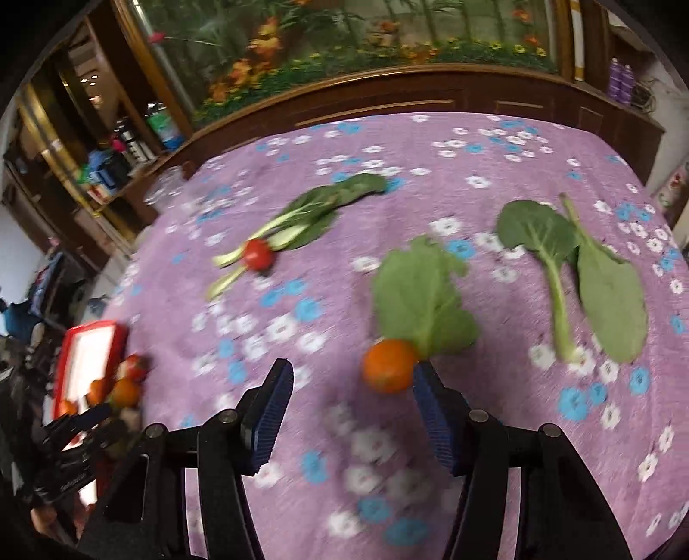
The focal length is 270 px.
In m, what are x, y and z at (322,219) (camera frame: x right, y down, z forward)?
(-0.030, -0.080, 0.265)

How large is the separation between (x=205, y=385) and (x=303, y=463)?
4.46 inches

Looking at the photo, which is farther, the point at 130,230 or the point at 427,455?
the point at 130,230

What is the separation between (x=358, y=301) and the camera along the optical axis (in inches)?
7.98

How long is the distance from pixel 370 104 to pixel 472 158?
2.779 feet

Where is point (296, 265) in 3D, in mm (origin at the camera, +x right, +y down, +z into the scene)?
(-51, -29, 243)

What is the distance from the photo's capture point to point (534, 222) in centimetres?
19.5

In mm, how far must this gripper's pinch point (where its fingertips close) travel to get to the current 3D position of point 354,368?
48

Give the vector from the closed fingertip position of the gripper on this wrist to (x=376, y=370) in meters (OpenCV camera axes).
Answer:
(0.013, 0.007, 0.021)

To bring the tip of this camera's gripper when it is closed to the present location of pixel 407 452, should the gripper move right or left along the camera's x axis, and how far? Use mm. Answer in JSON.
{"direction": "right", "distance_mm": 32}

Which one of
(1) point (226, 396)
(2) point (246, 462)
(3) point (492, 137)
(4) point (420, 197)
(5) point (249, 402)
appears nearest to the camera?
(2) point (246, 462)

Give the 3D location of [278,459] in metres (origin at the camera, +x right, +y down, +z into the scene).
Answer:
(-0.050, 0.112, 0.152)

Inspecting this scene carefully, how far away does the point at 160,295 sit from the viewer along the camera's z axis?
0.945 ft

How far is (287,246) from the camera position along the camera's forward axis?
0.260 meters

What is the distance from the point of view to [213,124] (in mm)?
937

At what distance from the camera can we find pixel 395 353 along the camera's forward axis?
0.150 m

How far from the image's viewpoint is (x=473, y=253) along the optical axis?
0.201 m

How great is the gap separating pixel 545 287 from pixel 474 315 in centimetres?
6.9

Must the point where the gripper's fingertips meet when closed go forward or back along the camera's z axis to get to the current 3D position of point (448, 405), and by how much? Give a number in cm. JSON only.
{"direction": "back", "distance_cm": 4.8}

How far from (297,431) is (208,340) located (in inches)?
5.03

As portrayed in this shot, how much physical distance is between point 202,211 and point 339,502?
1.425 ft

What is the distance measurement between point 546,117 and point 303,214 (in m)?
1.222

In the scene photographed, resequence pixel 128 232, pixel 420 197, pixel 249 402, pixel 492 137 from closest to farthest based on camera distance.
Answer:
pixel 249 402, pixel 420 197, pixel 492 137, pixel 128 232

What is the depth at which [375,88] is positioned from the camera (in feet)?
2.613

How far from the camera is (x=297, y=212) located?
0.881 feet

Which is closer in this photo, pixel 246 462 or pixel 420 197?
pixel 246 462
